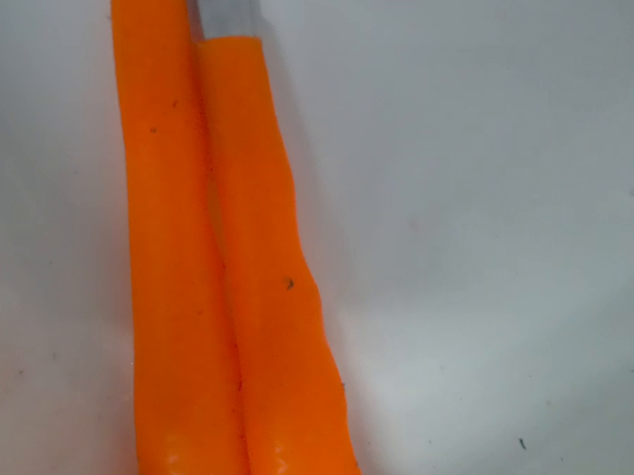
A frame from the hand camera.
more remote of point [20, 124] and the box @ [556, 185]:
the box @ [556, 185]
nearer item, point [448, 421] vs point [162, 71]:
point [162, 71]
farthest of point [424, 398] and point [60, 28]:
point [424, 398]
range to point [4, 179]:
10 cm
